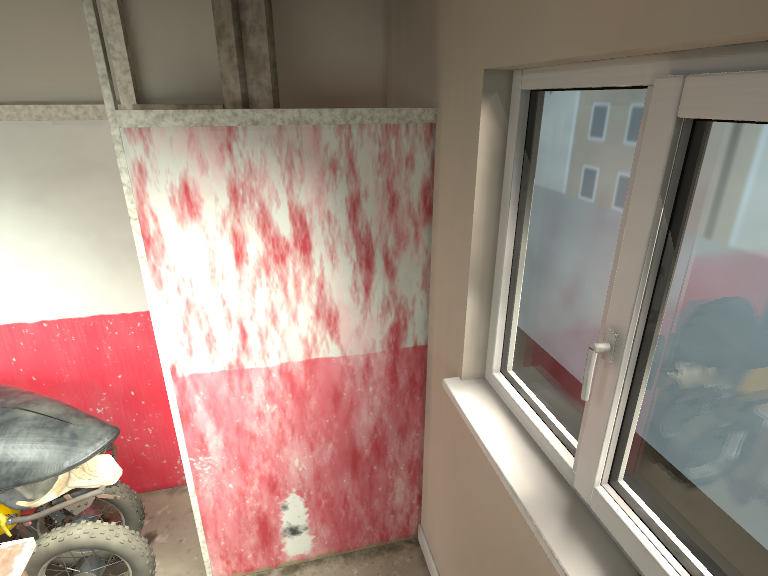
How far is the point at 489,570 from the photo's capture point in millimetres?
1498

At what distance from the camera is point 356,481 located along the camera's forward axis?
211.9 centimetres

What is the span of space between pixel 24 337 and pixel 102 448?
745 mm

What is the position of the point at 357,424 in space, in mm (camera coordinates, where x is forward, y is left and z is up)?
(2000, 115, -592)

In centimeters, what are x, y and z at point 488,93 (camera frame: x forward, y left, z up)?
(124.6, -28.2, 52.5)

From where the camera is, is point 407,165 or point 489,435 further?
point 407,165

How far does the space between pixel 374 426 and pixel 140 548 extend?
1.08 meters

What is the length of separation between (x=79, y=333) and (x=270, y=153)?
1462 millimetres

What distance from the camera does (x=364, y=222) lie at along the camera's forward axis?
167.1 cm

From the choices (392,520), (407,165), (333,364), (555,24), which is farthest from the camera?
(392,520)

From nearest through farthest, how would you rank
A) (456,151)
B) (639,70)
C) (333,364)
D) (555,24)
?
1. (639,70)
2. (555,24)
3. (456,151)
4. (333,364)

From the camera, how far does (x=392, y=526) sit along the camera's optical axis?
89.86 inches

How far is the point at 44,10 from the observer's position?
1800 mm

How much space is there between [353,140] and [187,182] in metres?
0.56

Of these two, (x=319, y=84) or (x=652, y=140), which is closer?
(x=652, y=140)

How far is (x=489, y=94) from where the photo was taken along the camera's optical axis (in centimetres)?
124.7

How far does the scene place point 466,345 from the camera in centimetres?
153.8

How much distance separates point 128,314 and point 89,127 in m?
0.86

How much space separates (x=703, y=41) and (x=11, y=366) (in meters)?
2.81

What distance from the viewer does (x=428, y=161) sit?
1643mm

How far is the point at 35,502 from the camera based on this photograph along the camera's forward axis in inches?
72.53

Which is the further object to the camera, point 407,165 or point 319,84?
point 319,84

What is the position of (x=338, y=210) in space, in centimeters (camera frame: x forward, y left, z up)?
(163.2, 16.1, 27.4)
